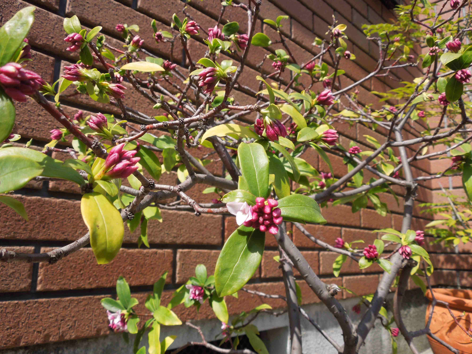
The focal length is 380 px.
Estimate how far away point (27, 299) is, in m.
0.562
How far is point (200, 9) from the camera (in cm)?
85.5
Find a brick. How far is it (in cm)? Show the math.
Position in the image: (104, 274)
Edge pixels: (38, 275), (171, 263)
Apparent size = √((171 − 38)² + (275 − 263)²) = 134 px
Real size ≈ 23.0 cm
Distance from the camera = focal length × real size ÷ apparent size = 380 × 23.0 ÷ 134 = 65.2 cm
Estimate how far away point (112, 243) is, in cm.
25.4
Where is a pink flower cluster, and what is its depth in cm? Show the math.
Position in the image: (265, 216)
Edge pixels: (262, 232), (268, 199)
Apparent size = √((268 − 262)² + (232 − 199)²) = 34 px
Real size ≈ 2.5 cm
Distance from the camera = focal length × real size ÷ apparent size = 380 × 2.5 ÷ 34 = 27.9 cm
